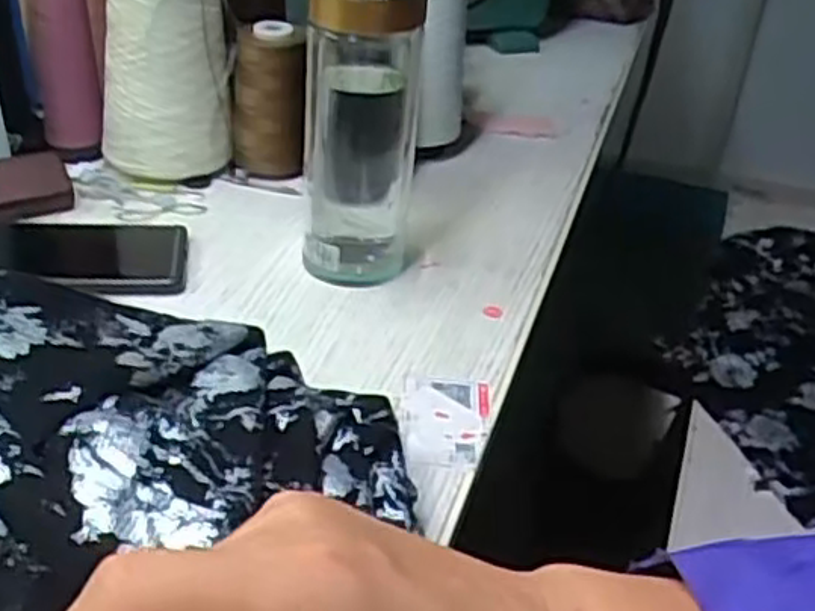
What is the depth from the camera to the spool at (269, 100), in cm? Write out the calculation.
Opposite edges: (269, 19), (265, 178)
Physical span across the line of sight ≈ 11.8 cm
Span in the image = √((269 − 265)² + (178 − 19)²) = 159 px
Focal length ≈ 950 px
Depth = focal length × physical span / span in the image = 950 × 11.8 / 159 = 70.5 cm
